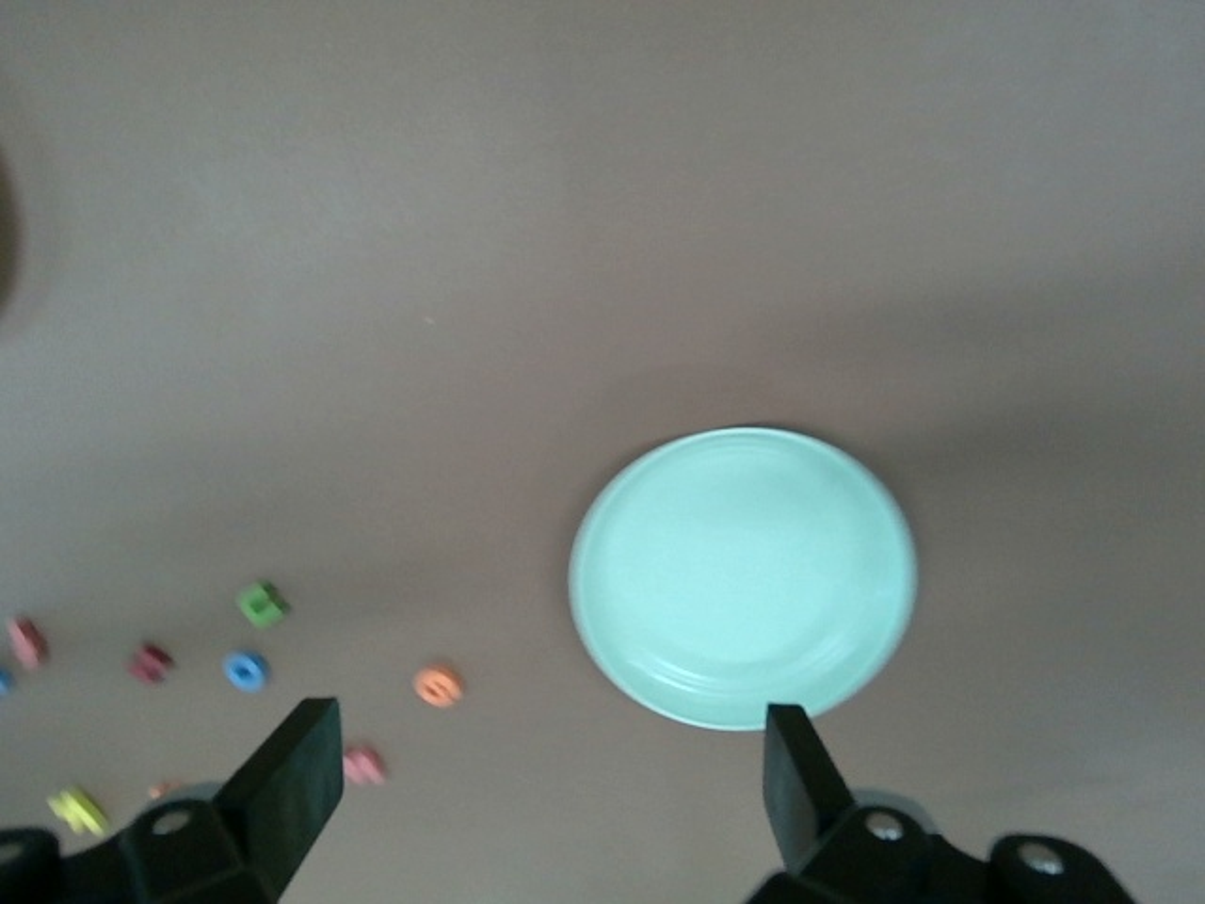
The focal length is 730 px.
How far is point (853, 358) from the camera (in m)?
0.410
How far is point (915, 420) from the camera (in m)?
0.418
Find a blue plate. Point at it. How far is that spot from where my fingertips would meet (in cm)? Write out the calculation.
Where the fingertips would meet: at (559, 720), depth ≈ 16.4 cm
Blue plate: at (742, 569), depth ≈ 44.9 cm
Ahead = object depth - fingertip depth = 44.9 - 16.4 = 28.5 cm
Right of the fingertips ≈ 9.4 cm
Down from the fingertips ≈ 1.1 cm
Distance = sqrt(ahead^2 + right^2 + down^2) = sqrt(28.5^2 + 9.4^2 + 1.1^2) = 30.0 cm
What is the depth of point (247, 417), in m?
0.447
